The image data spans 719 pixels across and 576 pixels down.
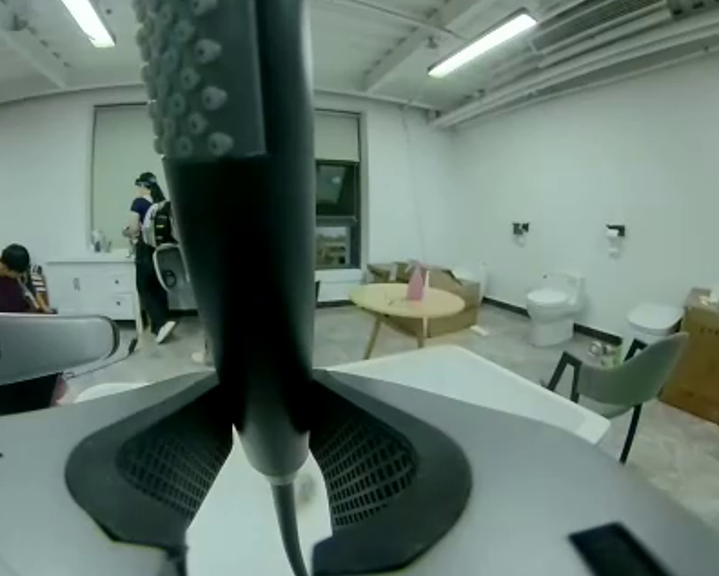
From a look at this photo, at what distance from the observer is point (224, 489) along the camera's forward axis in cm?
81.6

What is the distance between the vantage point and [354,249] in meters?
3.56

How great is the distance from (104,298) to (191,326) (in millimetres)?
888

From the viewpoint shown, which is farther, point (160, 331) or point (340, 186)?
point (340, 186)

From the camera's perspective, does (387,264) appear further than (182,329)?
Yes

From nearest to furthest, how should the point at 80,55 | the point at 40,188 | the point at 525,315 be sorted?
the point at 80,55 < the point at 40,188 < the point at 525,315

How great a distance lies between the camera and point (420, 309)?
1256mm

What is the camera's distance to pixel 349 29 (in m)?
1.82

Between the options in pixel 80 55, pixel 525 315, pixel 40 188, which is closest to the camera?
pixel 80 55

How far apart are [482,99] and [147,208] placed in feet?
11.82

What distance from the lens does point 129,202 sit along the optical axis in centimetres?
210.2

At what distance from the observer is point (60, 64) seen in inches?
40.62

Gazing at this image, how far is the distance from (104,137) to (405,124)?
373.1cm

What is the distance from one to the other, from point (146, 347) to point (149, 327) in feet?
1.28

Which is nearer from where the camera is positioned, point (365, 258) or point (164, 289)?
point (164, 289)

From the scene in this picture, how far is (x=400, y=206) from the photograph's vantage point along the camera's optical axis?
347.5cm

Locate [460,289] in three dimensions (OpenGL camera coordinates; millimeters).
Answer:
(969, -32, -2728)

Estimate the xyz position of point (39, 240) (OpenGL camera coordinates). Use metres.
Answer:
(-3.308, 0.339, -1.623)

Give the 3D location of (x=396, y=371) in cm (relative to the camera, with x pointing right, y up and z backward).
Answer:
(15.1, -32.7, -111.8)

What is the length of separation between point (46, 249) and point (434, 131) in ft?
16.78

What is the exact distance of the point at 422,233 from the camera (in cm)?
367.8

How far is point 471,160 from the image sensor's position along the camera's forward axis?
11.569 feet

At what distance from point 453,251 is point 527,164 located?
1.50 meters
